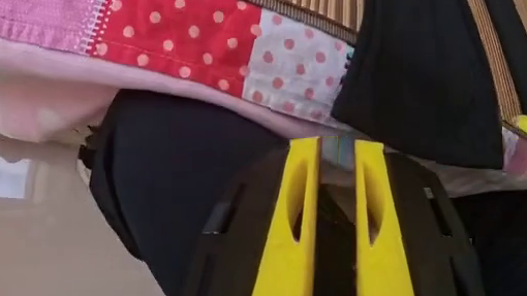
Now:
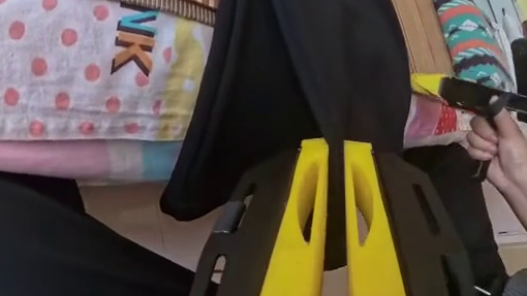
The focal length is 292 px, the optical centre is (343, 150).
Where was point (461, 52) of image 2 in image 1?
out of view
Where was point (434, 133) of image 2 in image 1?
out of view
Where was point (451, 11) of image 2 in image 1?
out of view
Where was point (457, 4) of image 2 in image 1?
out of view
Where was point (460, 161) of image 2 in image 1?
out of view
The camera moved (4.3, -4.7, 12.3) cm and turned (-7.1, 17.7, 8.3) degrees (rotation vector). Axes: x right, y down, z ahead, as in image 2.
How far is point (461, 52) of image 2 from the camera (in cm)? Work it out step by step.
Match in image 1: out of view, so can't triangulate
Depth by eye ≈ 72.2 cm
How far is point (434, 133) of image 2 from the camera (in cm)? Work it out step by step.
Match in image 1: out of view, so can't triangulate
Depth by eye ≈ 59.2 cm
